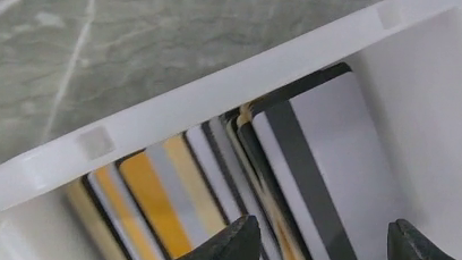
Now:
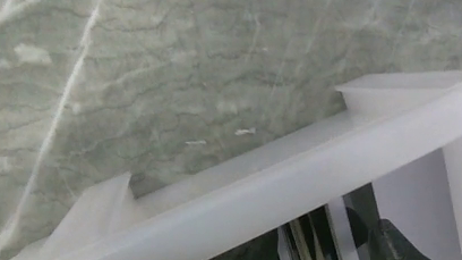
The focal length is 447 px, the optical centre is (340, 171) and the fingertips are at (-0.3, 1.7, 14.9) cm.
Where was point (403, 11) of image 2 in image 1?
out of view
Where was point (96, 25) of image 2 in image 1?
out of view
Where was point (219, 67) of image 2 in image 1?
[198, 30]
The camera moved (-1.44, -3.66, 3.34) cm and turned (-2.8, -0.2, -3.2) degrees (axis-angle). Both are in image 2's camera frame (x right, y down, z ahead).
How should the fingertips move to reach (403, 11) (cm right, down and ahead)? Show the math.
Match in image 1: out of view, so can't triangulate
Depth by eye ~ 17.2 cm
Right of the camera = (x - centre x) * depth / focal length = (403 - 340) * 17.2 / 447 = 2.4 cm
Down from the camera = (y - centre y) * depth / focal length = (11 - 171) * 17.2 / 447 = -6.2 cm
Offset = (right, down, depth) - fingertips = (2.4, -6.2, 17.2) - (-0.3, 1.7, 14.9) = (2.7, -7.9, 2.3) cm
Between the fingers? no
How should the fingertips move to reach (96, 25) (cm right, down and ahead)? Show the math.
Match in image 1: out of view, so can't triangulate
Depth by eye ~ 13.5 cm
Right of the camera ~ -7.5 cm
Down from the camera ~ -4.5 cm
Offset = (right, down, depth) - fingertips = (-7.5, -4.5, 13.5) - (-0.3, 1.7, 14.9) = (-7.2, -6.2, -1.4) cm
Between the fingers? no
